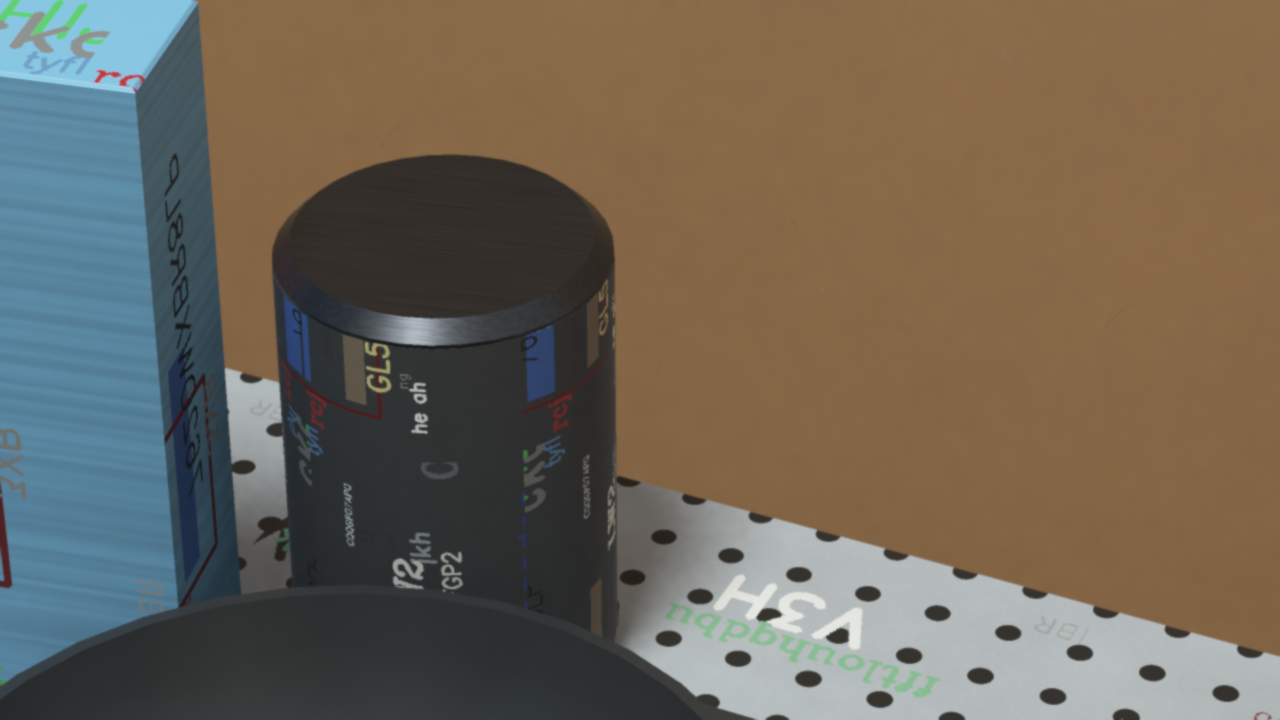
The depth of the can seen at column 451, row 386 is eight hundred sixty-eight millimetres.
From the lens, the point at column 1139, row 458 is about one thousand two hundred millimetres away.
Of the point at column 651, row 78 and the point at column 140, row 693, the more distant from the viewpoint is the point at column 651, row 78.
The nearer to the camera, of the point at column 482, row 539 and the point at column 785, row 10, is the point at column 482, row 539.
